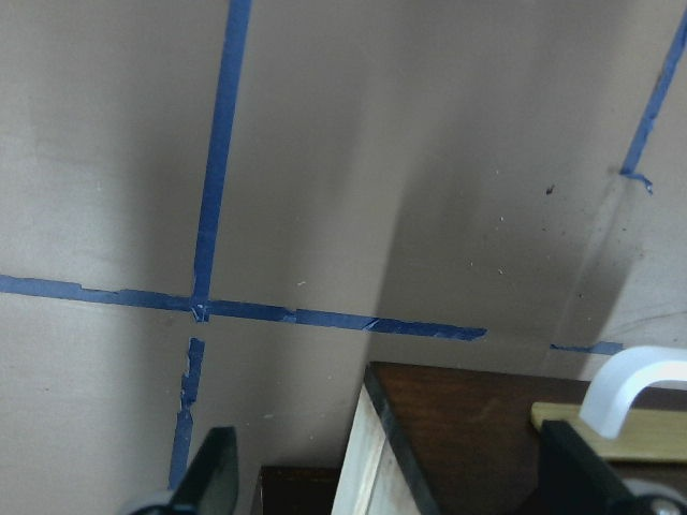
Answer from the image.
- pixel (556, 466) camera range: 5.3 in
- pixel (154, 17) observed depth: 9.2 in
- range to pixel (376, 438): 7.4 in
